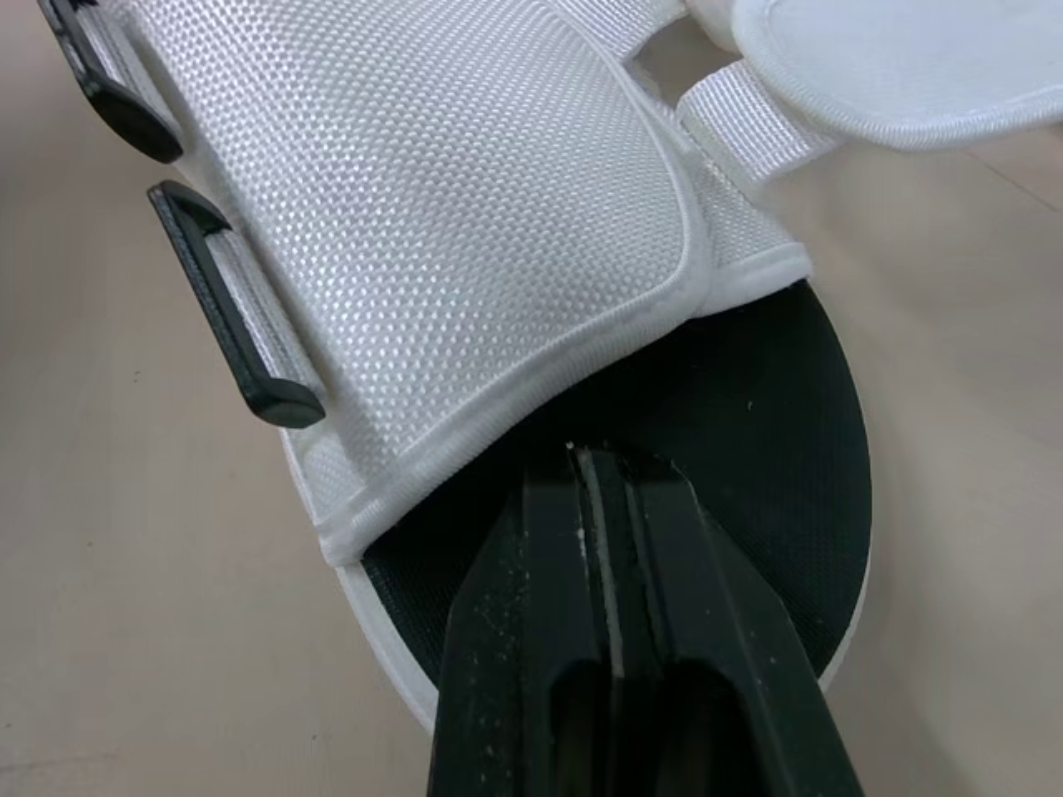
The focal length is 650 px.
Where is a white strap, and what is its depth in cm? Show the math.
Location: (743, 128)
Edge pixels: (706, 79), (795, 168)
Span in the image = √((795 − 706)² + (168 − 79)²) = 126 px
Physical span ≈ 2.4 cm
Depth = focal length × physical span / span in the image = 650 × 2.4 / 126 = 12.4 cm
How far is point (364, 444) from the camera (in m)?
0.085
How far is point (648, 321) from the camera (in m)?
0.091
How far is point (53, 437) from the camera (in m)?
0.141
